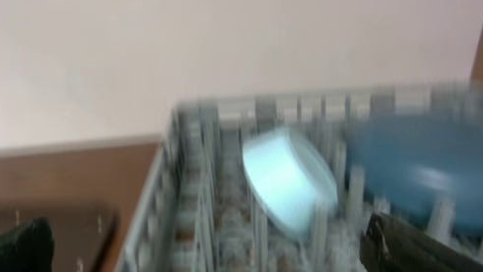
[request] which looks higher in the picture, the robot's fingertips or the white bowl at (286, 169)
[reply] the white bowl at (286, 169)
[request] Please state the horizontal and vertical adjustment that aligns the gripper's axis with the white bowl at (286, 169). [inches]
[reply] right: 3.2, down: 3.7
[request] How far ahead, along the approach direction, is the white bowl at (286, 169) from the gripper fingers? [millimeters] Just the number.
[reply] 190
